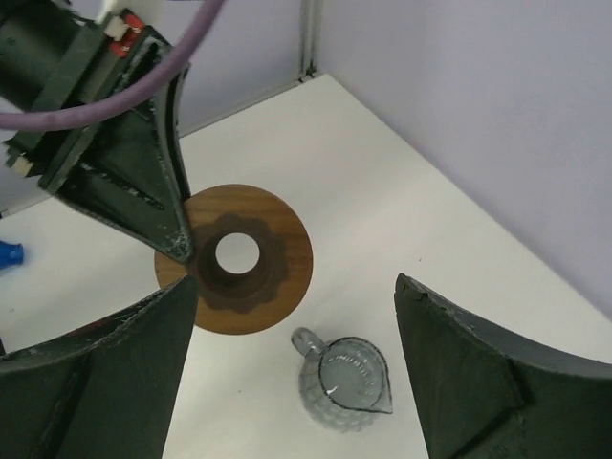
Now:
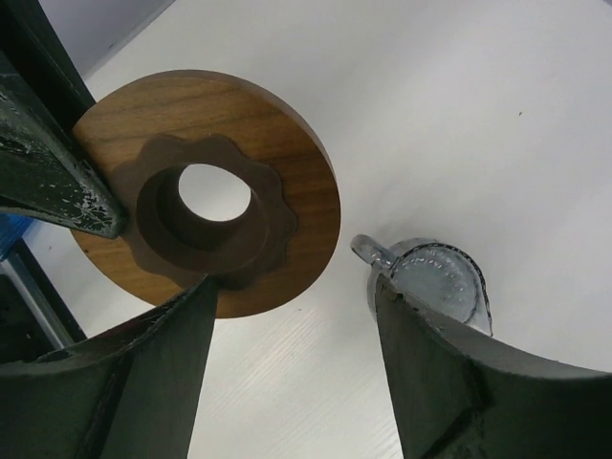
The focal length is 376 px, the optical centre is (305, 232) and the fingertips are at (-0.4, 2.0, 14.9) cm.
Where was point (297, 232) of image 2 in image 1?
[286, 279]
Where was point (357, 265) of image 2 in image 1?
[292, 359]
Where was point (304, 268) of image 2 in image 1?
[283, 305]
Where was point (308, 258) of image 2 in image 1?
[287, 298]
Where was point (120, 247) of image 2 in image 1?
[181, 272]
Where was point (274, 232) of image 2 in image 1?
[274, 277]
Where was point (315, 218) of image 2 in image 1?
[298, 272]
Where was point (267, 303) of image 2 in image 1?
[253, 327]
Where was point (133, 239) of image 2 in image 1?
[192, 268]
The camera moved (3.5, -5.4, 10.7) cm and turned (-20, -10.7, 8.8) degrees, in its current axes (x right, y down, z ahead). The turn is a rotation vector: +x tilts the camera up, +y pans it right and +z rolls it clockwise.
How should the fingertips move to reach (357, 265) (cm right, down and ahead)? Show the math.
Match in image 1: (292, 359)
Lens distortion: small
Without the rotation = (292, 359) rotated by (20, 10.7, -8.8) degrees = (371, 219)
Shift in y = 219 - 265 = -46 px
Pixels from centre = 219 - 232 = -13 px
Depth = (focal length × move down - pixels from centre × move ahead) / shift = (376 × (-5.4) - (-13) × 10.7) / (-46) = (-2030.4 - (-139.1)) / (-46) = -1891.3 / (-46) = 41.1 cm
Right of the camera = (x - centre x) × depth / focal length = (357 - 305) × 41.1 / 376 = 5.7 cm
Down from the camera = (y - centre y) × depth / focal length = (265 - 232) × 41.1 / 376 = 3.6 cm
From the fingertips = (right, down, depth) - fingertips = (5.7, 3.6, 41.1) - (-0.4, 2.0, 14.9) = (6.1, 1.6, 26.2) cm
Between the fingers? no
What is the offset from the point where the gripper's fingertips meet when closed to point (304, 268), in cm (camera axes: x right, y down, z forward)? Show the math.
Match in image 1: (283, 305)
Lens distortion: small
Without the rotation = (283, 305) rotated by (20, 10.7, -8.8) degrees = (355, 170)
Shift in y = 170 - 268 = -98 px
Pixels from centre = 170 - 232 = -62 px
Depth = (focal length × move down - pixels from centre × move ahead) / shift = (376 × (-5.4) - (-62) × 10.7) / (-98) = (-2030.4 - (-663.4)) / (-98) = -1367 / (-98) = 13.9 cm
Right of the camera = (x - centre x) × depth / focal length = (304 - 305) × 13.9 / 376 = 0.0 cm
Down from the camera = (y - centre y) × depth / focal length = (268 - 232) × 13.9 / 376 = 1.3 cm
From the fingertips = (right, down, depth) - fingertips = (0.0, 1.3, 13.9) - (-0.4, 2.0, 14.9) = (0.4, -0.7, -1.0) cm
Between the fingers? maybe
